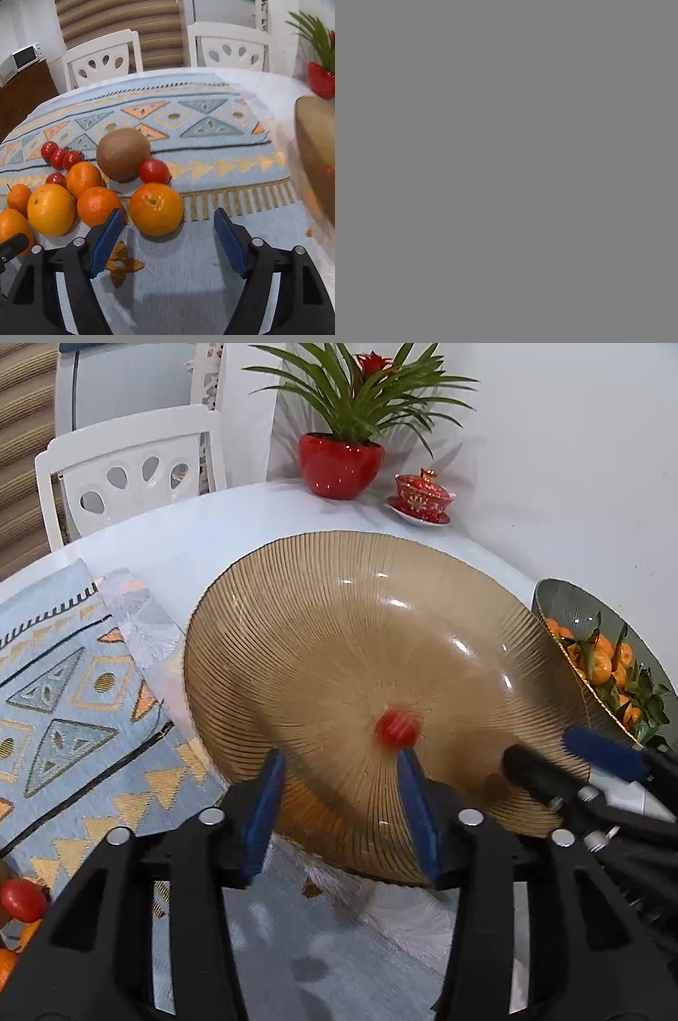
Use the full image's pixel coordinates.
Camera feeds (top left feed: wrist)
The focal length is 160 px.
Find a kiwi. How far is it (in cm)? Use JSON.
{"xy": [122, 155], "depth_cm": 13.9}
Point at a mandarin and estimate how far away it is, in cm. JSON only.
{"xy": [156, 208], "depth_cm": 11.4}
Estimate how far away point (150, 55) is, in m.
1.331
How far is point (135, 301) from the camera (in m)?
0.094
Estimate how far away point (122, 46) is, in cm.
47.4
